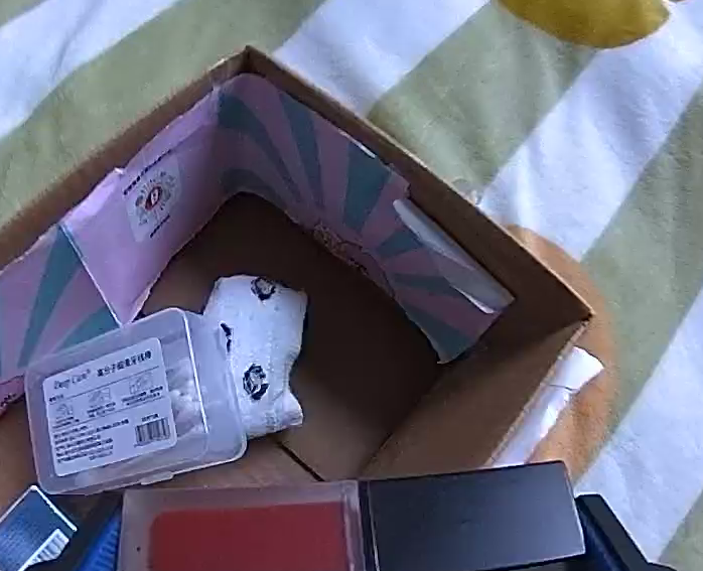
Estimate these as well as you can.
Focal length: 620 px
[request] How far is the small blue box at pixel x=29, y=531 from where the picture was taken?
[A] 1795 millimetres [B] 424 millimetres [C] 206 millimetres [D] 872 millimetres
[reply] C
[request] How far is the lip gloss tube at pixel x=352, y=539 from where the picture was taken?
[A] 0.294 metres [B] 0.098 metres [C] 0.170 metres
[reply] B
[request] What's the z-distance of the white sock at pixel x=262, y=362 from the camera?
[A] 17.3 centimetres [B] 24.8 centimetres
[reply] B
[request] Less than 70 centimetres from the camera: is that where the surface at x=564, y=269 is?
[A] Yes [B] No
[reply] A
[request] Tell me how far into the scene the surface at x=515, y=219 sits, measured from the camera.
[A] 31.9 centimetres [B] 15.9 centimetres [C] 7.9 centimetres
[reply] A
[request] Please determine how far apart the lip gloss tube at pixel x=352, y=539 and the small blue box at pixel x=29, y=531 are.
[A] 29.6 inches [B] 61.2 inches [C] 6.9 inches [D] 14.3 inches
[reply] C
